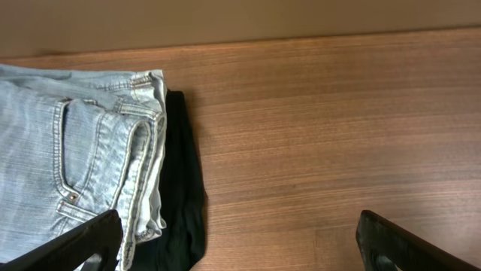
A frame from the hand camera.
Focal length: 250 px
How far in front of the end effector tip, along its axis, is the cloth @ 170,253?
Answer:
0.120 m
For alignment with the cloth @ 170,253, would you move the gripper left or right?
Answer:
left
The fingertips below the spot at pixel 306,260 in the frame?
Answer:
no
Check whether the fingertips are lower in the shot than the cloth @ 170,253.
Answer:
no
